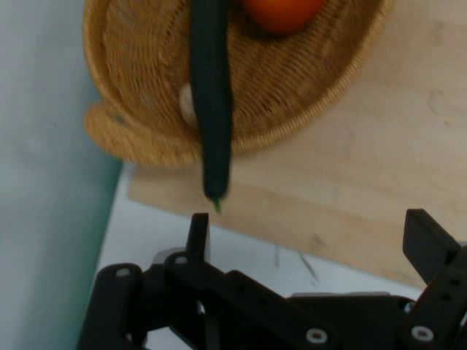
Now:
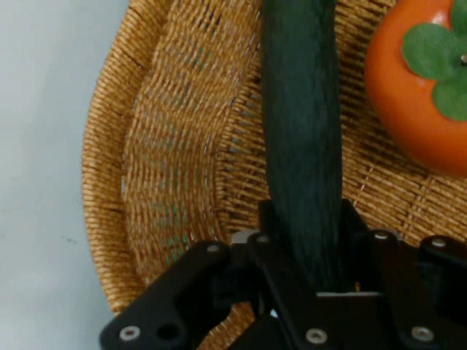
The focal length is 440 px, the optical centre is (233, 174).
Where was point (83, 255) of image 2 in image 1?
[62, 138]
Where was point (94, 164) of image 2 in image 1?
[89, 14]
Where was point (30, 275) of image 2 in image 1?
[26, 136]
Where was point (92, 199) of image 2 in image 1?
[87, 31]
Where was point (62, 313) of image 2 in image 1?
[44, 175]
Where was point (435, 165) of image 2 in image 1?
[261, 17]
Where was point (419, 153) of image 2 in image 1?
[254, 10]
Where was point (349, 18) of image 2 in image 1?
out of view
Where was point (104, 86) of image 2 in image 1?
out of view
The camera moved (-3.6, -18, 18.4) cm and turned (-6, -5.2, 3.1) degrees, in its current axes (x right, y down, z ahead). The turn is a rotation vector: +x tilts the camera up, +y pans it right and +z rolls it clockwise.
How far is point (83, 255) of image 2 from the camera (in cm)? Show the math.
Match in image 1: (62, 138)
Lens distortion: small
With the camera's turn undone = (62, 138) rotated by (6, 5.2, -3.1) degrees = (102, 101)
Parallax in y = 101 - 255 = -154 px
Pixels from centre = 101 - 174 = -73 px
Depth = (focal length * move down - pixels from centre * move ahead) / parallax = (440 * (-18) - (-73) * 18.4) / (-154) = (-7920 - (-1343.2)) / (-154) = -6576.8 / (-154) = 42.7 cm
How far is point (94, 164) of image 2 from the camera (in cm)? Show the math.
Match in image 1: (89, 14)
Lens distortion: small
With the camera's turn undone = (89, 14) rotated by (6, 5.2, -3.1) degrees = (117, -28)
Parallax in y = -28 - 164 = -192 px
Pixels from centre = -28 - 174 = -202 px
Depth = (focal length * move down - pixels from centre * move ahead) / parallax = (440 * (-18) - (-202) * 18.4) / (-192) = (-7920 - (-3716.8)) / (-192) = -4203.2 / (-192) = 21.9 cm
